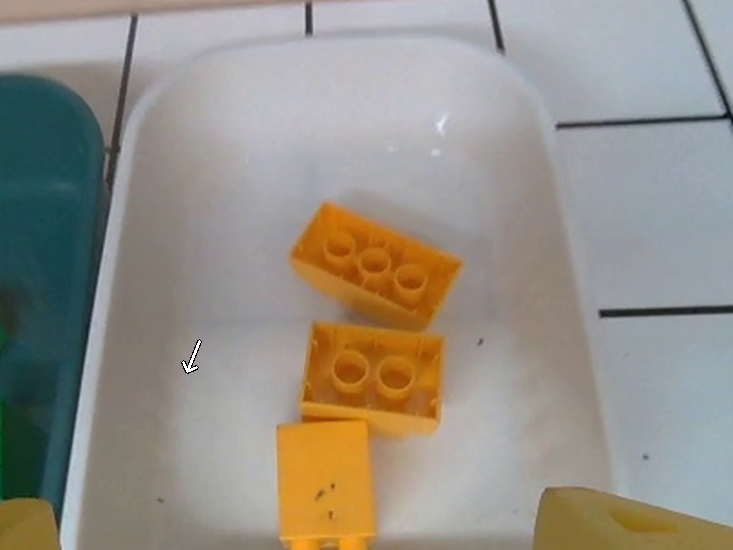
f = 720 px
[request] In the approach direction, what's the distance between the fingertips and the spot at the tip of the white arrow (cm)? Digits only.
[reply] 17.6
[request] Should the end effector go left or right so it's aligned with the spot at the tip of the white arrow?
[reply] left
